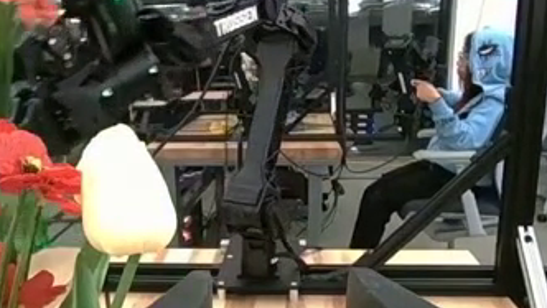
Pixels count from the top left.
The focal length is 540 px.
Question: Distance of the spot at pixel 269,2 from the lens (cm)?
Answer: Approx. 73.5 cm

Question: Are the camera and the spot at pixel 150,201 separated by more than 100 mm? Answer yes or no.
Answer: Yes

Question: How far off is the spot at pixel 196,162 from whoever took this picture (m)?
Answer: Approx. 2.038 m

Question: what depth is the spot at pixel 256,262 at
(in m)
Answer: Approx. 0.793 m

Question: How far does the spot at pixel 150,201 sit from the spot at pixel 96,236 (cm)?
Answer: Approx. 2.4 cm

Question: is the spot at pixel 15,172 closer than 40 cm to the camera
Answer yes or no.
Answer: Yes

